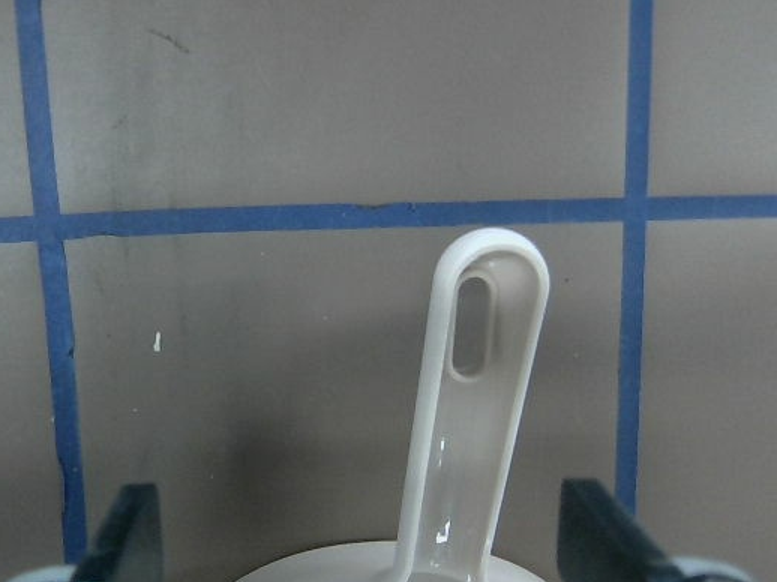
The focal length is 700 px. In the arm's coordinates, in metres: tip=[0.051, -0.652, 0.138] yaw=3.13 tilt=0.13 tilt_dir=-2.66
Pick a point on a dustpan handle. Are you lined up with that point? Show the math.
Dustpan handle: pixel (471, 389)
Spot straight below the gripper: (308, 367)
Offset right in the image ≈ 0.069 m
Offset up in the image ≈ -0.011 m
Image right, in the arm's axes = (cos(yaw), sin(yaw)) = (cos(3.13), sin(3.13)) = (-1.000, 0.012)
Image up, in the arm's axes = (-sin(yaw), cos(yaw)) = (-0.012, -1.000)
Move = offset right × image right + offset up × image up = 0.069 × (-1.000, 0.012) + (-0.011) × (-0.012, -1.000) = (-0.069, 0.012) m
Target = tip + move = (0.051, -0.652) + (-0.069, 0.012) = (-0.018, -0.640) m
Distance to move = √((-0.069)² + 0.012²) = 0.070 m
Lined up (within 0.02 m)? 0.070 ≥ 0.02, so no
